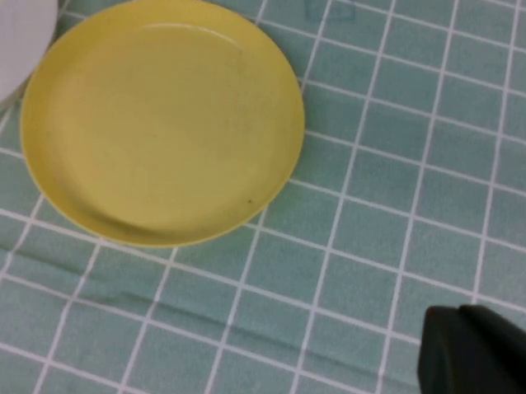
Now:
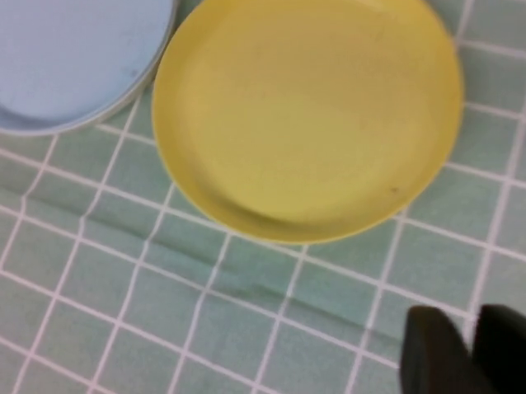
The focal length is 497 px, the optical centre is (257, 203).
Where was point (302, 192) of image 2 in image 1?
[170, 204]
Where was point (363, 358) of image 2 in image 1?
[224, 351]
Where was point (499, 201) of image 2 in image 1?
[335, 212]
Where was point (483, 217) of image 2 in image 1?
[323, 225]
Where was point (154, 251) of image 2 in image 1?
[18, 263]
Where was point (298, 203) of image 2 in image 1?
[167, 214]
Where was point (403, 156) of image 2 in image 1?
[259, 173]
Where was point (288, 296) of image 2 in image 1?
[156, 300]
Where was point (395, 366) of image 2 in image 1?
[253, 356]
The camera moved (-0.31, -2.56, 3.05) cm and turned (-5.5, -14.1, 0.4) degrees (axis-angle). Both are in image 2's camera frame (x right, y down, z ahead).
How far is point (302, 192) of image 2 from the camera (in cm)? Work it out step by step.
Match in image 1: (170, 204)
Lens distortion: small
Corrected for the turn = (170, 204) rotated by (5.5, 14.1, -0.4) degrees = (293, 156)
Shift in y = 156 - 192 = -36 px
Pixels from centre = 156 - 203 = -47 px
Depth = (focal length · move down - pixels from centre · move ahead) / shift = (497 · (-2.56) - (-47) · 3.05) / (-36) = (-1272.32 - (-143.35)) / (-36) = -1128.97 / (-36) = 31.4 cm
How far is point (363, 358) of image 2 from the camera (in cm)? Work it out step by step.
Match in image 1: (224, 351)
Lens distortion: small
Corrected for the turn = (224, 351) rotated by (5.5, 14.1, -0.4) degrees = (348, 302)
Shift in y = 302 - 358 = -56 px
Pixels from centre = 302 - 203 = 99 px
Depth = (focal length · move down - pixels from centre · move ahead) / shift = (497 · (-2.56) - 99 · 3.05) / (-56) = (-1272.32 - 301.95) / (-56) = -1574.27 / (-56) = 28.1 cm
